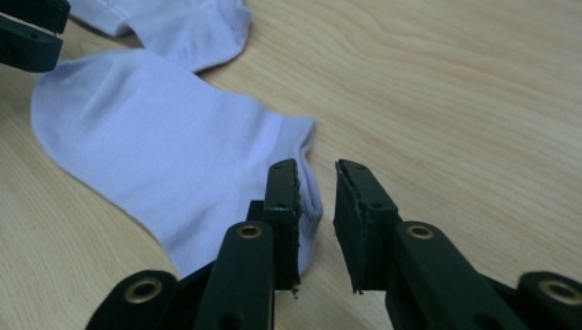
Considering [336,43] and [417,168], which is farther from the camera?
[336,43]

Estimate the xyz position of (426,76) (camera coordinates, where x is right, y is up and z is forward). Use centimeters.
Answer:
(7.7, 5.0, 16.7)

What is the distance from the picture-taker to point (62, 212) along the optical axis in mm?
146

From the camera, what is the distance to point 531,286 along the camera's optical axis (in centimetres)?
5.4

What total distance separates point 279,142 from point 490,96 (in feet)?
0.379

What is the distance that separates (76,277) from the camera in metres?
0.130

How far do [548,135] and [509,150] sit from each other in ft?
0.071

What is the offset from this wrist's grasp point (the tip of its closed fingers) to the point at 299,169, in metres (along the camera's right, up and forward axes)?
(-0.005, 0.007, 0.014)

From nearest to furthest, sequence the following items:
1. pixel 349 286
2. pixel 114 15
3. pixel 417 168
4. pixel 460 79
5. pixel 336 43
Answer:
pixel 349 286
pixel 417 168
pixel 460 79
pixel 336 43
pixel 114 15

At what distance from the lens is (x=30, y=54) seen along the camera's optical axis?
151 mm

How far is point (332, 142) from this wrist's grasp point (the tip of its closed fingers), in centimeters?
4.6

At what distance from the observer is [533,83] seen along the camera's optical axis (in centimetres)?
15.9

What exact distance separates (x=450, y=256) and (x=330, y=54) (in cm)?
14.8

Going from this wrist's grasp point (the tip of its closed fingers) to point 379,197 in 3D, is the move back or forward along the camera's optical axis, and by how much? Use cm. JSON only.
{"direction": "back", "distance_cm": 3.5}

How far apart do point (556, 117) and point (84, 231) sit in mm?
237

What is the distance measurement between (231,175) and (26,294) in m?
0.102

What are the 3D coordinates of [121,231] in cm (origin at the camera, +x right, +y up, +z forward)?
(-7.9, -3.1, 13.8)

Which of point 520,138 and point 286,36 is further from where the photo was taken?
point 286,36

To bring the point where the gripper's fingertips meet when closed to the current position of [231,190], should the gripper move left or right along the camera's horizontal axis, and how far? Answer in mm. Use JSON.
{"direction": "left", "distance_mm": 34}

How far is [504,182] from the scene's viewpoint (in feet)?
0.442

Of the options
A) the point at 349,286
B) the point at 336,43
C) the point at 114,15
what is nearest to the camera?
the point at 349,286

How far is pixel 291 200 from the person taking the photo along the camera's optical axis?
0.257 ft

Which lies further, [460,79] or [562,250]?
[460,79]

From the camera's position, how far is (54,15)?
172mm

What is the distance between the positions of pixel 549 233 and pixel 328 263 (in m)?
0.093

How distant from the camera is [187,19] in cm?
19.4

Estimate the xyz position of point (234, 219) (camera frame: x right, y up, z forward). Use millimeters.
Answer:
(-22, -21, 117)
